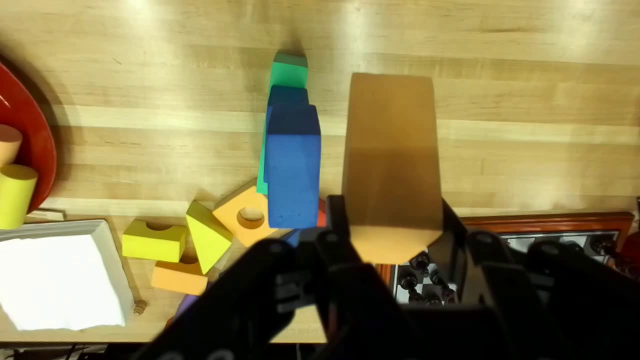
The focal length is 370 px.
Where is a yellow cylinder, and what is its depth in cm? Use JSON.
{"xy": [16, 195], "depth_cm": 43.9}
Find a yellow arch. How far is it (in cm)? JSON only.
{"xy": [154, 245], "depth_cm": 49.2}
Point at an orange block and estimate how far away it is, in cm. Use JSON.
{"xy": [392, 130], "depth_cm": 16.4}
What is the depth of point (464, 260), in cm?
12.7
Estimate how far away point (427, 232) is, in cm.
14.7
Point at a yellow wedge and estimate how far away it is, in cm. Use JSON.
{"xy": [209, 237], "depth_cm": 48.9}
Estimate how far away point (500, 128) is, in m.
0.487
